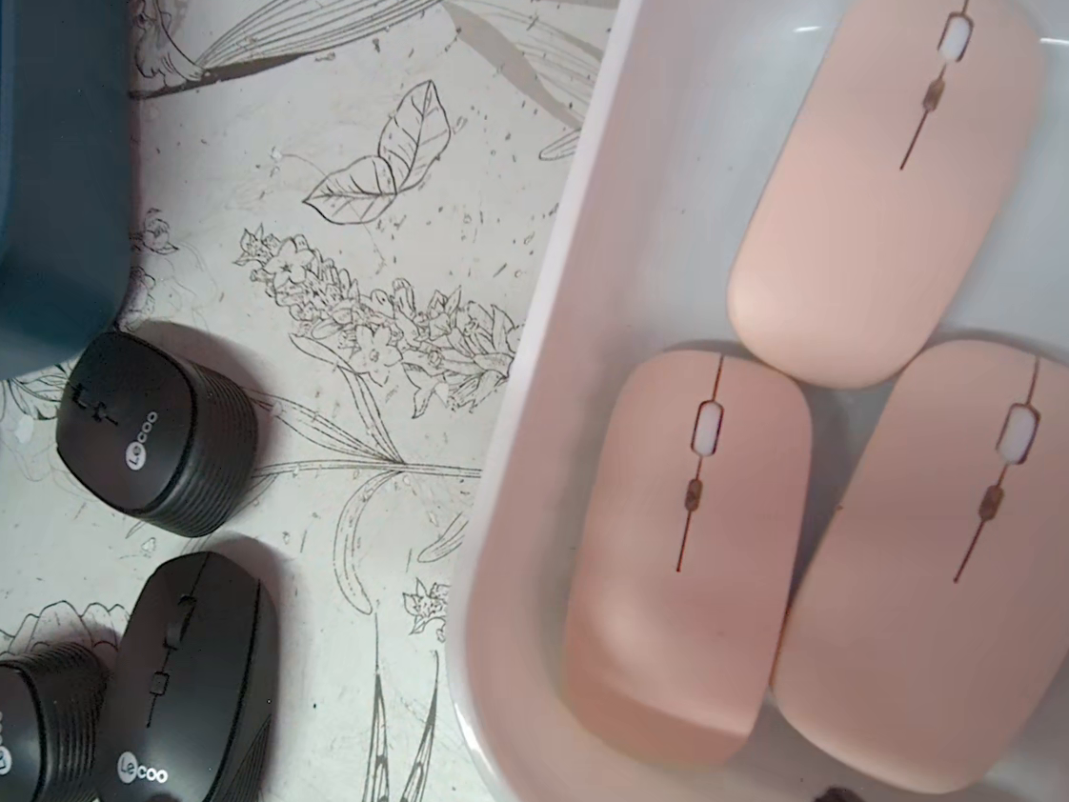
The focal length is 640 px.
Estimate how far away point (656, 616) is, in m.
0.173
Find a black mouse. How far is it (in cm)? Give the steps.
Pixel: (190, 697)
Opposite edges: (110, 682), (271, 718)
Apparent size = √((271 − 110)² + (718 − 682)²) = 165 px
Physical size ≈ 5.7 cm
Depth = focal length × physical size ÷ apparent size = 640 × 5.7 ÷ 165 = 22.1 cm
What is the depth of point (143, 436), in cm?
22.9
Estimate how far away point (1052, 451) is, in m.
0.155
